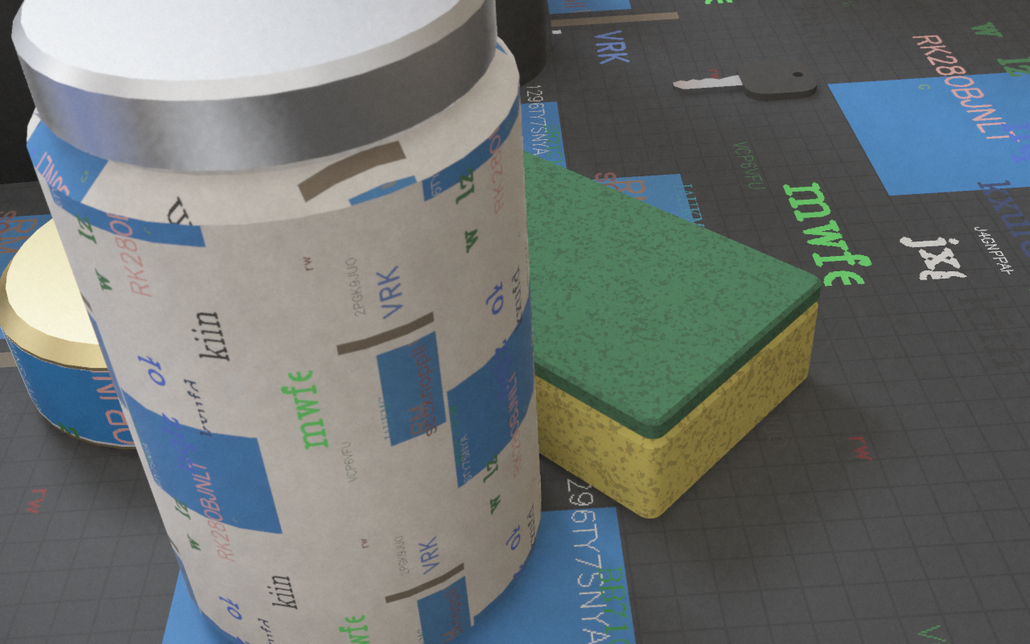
Q1. which is deeper the sponge @ (652, 337) or the jar @ (306, 295)
A1. My answer is the sponge.

Q2. Quick one: depth of the spot at (259, 131) in cm?
A2. About 16 cm.

Q3. In this image, which is closer: the spot at (674, 218) or the spot at (33, 73)?
A3. Going with the spot at (33, 73).

Q4. Figure out the depth difference between the spot at (19, 96) and the closer spot at (381, 134)
Measure in cm.
A4. About 21 cm further away.

Q5. What is the depth value of the spot at (596, 605) in cm?
A5. Maybe 25 cm.

Q6. Is the spot at (376, 249) less than 25 cm out from the lens? Yes or no?
A6. Yes

